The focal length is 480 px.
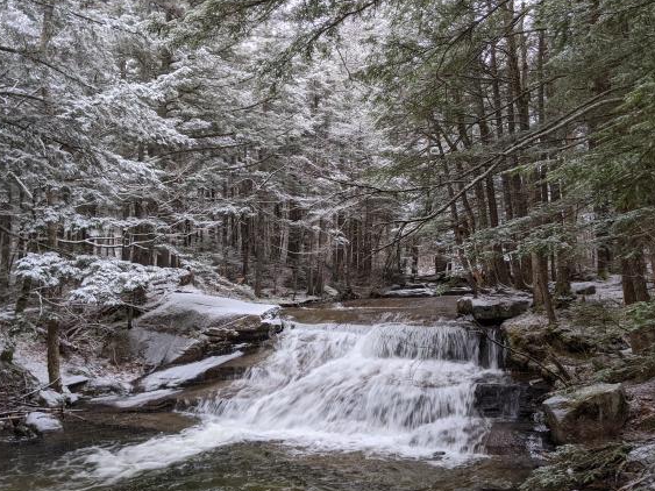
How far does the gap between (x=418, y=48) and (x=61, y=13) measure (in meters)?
7.70

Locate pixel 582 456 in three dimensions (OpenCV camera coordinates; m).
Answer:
(1.99, 1.65, 3.76)

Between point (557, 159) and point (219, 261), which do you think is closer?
point (557, 159)

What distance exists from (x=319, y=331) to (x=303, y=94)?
948 cm

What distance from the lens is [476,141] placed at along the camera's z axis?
420 inches

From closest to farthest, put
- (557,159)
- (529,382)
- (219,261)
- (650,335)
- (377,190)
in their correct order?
1. (377,190)
2. (557,159)
3. (650,335)
4. (529,382)
5. (219,261)

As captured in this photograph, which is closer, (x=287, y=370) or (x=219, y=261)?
(x=287, y=370)

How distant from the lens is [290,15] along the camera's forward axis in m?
5.28

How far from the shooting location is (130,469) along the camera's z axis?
23.0 feet

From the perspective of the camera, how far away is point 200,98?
1601cm

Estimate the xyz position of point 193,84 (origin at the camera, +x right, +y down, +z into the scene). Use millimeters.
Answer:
(-4203, -5063, 15249)

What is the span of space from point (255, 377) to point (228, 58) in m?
10.5

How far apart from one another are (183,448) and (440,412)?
4.50 meters

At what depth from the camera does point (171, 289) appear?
16.1 metres

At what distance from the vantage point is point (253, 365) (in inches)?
474

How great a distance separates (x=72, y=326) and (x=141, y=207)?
4645mm

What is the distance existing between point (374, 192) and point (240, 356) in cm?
1027

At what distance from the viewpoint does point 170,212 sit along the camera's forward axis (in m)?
16.7

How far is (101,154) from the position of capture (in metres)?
9.45

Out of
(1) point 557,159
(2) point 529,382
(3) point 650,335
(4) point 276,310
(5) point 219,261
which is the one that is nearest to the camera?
(1) point 557,159

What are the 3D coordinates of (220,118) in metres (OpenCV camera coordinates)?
(-3.56, -4.24, 16.13)

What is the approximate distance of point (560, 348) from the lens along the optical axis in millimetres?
9413
